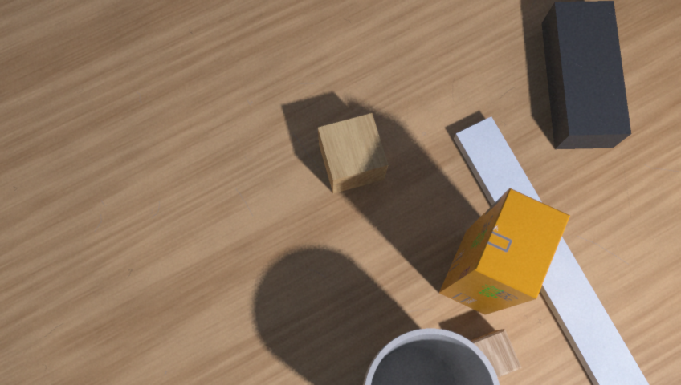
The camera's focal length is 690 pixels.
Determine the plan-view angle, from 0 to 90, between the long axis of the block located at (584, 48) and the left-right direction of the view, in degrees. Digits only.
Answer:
89
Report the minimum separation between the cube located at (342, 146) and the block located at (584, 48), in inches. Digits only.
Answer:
5.3
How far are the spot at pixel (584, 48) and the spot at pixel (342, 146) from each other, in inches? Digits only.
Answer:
7.8
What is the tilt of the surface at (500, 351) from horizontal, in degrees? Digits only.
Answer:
0
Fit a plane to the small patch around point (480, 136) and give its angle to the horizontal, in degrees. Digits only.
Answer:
0
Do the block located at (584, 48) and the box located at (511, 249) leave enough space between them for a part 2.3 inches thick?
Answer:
yes
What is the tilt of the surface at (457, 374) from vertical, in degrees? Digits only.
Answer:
7
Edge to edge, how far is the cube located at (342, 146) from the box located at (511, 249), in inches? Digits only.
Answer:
2.9
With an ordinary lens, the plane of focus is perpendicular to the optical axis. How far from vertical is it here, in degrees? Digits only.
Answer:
76
